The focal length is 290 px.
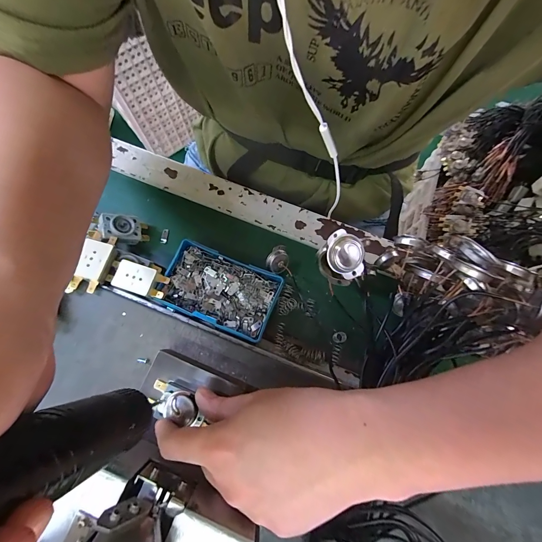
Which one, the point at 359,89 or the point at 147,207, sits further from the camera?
the point at 147,207

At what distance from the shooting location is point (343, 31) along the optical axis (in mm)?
183

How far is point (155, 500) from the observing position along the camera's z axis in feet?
0.60

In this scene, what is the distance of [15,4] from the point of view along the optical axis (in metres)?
0.18

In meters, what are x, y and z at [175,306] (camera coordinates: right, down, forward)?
(-0.094, 0.035, 0.290)

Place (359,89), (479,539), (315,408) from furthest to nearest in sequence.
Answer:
(479,539), (359,89), (315,408)

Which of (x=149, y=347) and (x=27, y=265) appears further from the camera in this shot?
(x=149, y=347)

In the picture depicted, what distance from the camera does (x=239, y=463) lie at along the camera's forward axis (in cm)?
16.5

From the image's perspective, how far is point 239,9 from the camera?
0.647ft

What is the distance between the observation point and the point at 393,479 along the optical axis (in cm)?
14.7

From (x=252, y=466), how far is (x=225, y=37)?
27.8 centimetres

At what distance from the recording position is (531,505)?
25.8 centimetres

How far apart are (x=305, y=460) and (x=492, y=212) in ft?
2.27

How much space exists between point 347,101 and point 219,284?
0.20 metres

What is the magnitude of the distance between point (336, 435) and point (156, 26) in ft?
1.03

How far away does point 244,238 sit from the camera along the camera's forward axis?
13.81 inches

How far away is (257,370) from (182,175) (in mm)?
238

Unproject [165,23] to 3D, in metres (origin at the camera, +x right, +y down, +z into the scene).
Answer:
(-0.082, -0.192, 0.229)

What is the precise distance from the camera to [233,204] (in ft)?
1.12

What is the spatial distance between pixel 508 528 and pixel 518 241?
19.72 inches

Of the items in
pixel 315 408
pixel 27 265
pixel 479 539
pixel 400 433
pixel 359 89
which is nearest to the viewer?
pixel 27 265

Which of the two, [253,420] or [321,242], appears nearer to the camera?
[253,420]

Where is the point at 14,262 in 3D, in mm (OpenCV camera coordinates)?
(-104, -3, 119)
